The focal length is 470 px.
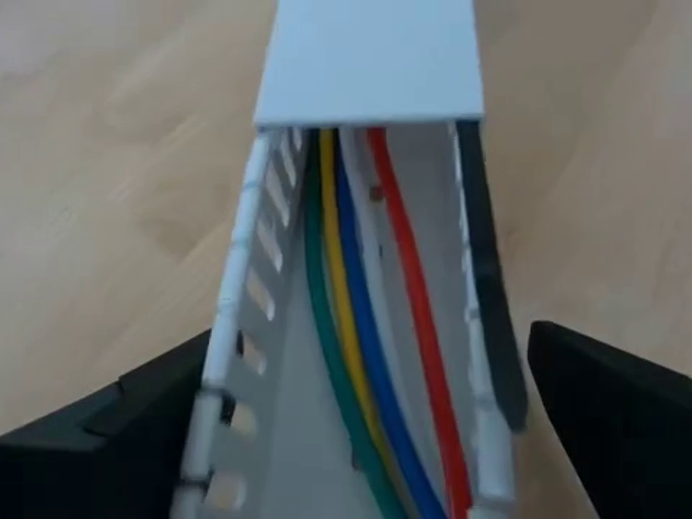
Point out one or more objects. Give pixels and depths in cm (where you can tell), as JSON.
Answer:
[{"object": "white cover", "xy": [368, 65], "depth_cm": 10.5}, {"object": "ziptie", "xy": [498, 332], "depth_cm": 8.3}, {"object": "cables", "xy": [368, 359]}]

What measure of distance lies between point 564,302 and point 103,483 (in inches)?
4.34

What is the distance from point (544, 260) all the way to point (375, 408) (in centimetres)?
6.2

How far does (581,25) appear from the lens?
175 millimetres

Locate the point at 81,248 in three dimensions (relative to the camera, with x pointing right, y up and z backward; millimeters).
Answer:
(-84, 3, -148)

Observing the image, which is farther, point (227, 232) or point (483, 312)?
point (227, 232)

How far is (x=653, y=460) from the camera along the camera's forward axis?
0.070 m

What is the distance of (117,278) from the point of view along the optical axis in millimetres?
141

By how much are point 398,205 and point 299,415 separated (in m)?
0.066

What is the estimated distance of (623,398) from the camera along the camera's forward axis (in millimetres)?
77

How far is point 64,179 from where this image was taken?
16.4 cm

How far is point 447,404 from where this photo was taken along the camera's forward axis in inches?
4.40

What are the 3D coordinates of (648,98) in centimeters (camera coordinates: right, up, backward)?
(10.0, 5.3, -15.3)

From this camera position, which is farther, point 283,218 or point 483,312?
point 283,218

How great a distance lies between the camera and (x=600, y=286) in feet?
0.404

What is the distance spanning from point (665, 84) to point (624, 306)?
0.287 feet

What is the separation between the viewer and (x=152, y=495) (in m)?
0.068
